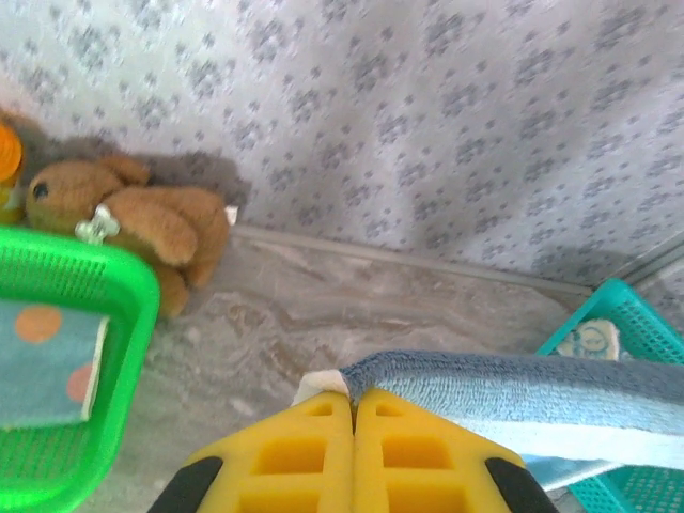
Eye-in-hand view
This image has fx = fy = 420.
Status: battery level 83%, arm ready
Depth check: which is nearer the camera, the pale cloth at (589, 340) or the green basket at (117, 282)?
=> The green basket.
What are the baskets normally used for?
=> Holding and carrying things
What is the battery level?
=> The battery level is 83%.
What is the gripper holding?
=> The gripper is holding a blue and white towel.
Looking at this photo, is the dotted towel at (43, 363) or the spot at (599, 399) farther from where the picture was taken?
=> The dotted towel at (43, 363).
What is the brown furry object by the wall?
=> It is a stuffed toy animal.
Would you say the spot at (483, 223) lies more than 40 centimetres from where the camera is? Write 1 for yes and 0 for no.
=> 1
